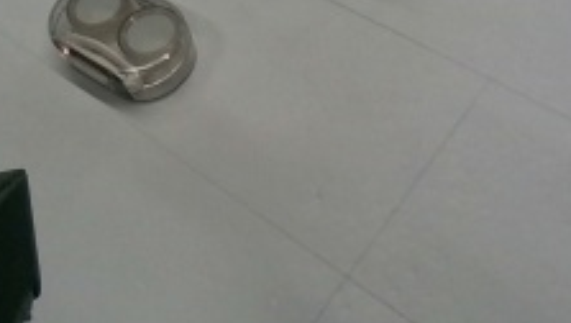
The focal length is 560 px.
Estimate how far from the lens the spot at (369, 126) is. [centimeters] 21.0
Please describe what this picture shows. The picture shows a pale grey surface marked with thin lines, with a translucent case near the top left and part of a dark green object at the left edge.
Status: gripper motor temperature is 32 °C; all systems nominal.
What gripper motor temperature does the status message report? 32 °C.
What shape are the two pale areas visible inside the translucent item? Round or oval.
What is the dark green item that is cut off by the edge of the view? It cannot be identified with certainty, but it is a dark green object with a fairly straight side, only partly in view.
